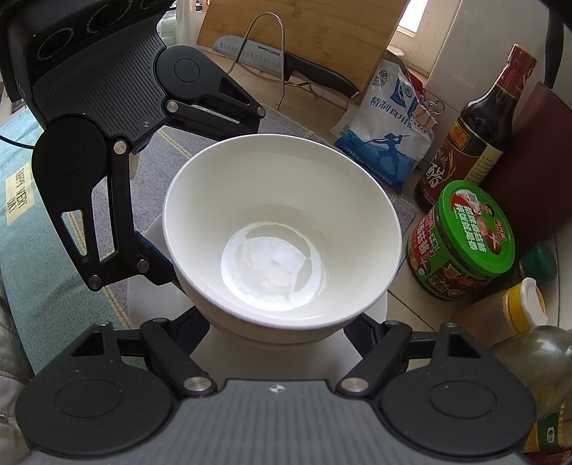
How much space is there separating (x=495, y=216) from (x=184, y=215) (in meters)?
0.281

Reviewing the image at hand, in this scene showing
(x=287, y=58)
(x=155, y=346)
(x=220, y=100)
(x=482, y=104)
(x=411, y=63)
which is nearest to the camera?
(x=155, y=346)

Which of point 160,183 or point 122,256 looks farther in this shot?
point 160,183

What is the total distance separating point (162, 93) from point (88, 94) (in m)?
0.045

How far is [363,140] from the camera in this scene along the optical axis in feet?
0.998

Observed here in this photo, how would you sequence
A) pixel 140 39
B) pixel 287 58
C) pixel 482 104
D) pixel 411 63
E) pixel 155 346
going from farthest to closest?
pixel 411 63 > pixel 287 58 > pixel 482 104 > pixel 140 39 > pixel 155 346

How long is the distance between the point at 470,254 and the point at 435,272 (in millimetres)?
45

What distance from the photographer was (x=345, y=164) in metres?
0.133

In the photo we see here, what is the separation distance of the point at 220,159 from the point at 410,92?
289 millimetres

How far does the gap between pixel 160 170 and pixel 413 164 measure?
303 millimetres

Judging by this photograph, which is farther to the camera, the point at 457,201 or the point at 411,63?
the point at 411,63

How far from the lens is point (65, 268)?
0.652ft

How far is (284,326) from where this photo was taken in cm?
8.1

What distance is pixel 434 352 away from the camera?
0.070 m

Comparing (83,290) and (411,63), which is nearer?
(83,290)

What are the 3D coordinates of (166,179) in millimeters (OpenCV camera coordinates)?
(-121, -73, 271)

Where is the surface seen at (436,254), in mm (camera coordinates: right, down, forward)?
(147, 9, 214)

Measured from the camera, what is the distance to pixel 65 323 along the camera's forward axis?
0.173 metres

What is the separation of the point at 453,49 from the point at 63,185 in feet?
1.431

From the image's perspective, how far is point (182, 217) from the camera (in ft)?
0.362

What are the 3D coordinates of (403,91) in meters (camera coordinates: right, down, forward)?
(0.164, -0.198, 0.273)

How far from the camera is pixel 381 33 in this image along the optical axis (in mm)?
254

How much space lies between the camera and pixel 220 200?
5.33 inches
